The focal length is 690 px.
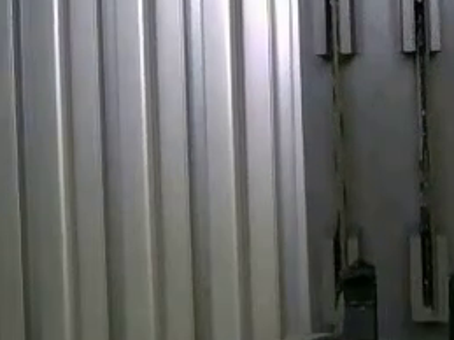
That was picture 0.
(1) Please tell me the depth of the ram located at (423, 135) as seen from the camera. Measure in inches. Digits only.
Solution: 11.1
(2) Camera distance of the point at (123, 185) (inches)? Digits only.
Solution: 13.1
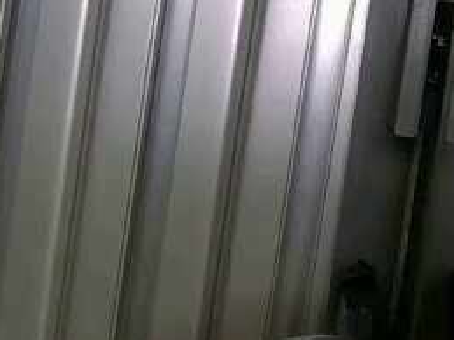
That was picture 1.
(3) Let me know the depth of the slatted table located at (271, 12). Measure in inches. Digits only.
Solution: 7.0
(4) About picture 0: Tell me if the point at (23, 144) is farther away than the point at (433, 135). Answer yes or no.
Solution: Yes
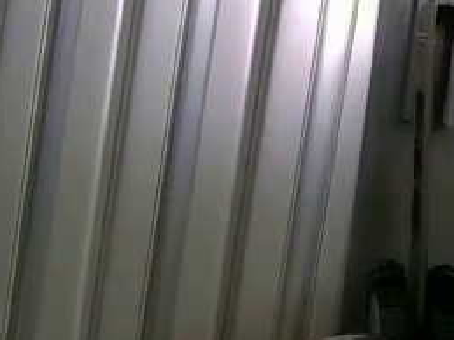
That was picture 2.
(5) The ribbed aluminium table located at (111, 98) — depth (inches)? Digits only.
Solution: 8.3
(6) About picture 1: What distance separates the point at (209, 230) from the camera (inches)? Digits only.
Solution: 7.4
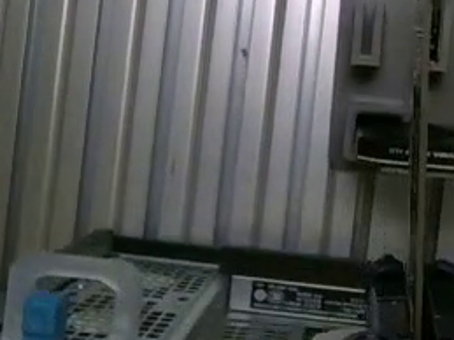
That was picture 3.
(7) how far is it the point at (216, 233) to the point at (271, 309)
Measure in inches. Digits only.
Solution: 2.1
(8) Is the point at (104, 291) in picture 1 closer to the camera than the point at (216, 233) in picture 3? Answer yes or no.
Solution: Yes
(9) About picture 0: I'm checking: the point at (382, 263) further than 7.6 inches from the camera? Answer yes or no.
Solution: Yes
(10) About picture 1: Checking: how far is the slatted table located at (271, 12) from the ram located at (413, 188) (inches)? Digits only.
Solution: 2.3
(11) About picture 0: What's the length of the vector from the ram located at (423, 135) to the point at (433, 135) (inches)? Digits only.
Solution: 0.3
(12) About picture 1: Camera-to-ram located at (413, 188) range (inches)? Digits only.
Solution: 6.5
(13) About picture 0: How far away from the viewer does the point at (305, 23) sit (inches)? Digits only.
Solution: 11.7
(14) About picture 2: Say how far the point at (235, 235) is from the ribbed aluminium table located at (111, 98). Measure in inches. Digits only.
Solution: 2.1
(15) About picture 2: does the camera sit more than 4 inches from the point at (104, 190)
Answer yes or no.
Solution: Yes
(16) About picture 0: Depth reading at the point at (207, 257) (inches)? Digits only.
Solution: 13.0
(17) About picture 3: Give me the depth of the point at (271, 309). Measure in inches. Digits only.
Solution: 15.4
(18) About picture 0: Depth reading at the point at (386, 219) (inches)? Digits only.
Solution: 11.7
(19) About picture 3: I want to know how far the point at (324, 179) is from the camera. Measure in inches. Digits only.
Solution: 15.5
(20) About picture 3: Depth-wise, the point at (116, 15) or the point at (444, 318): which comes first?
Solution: point at (444, 318)
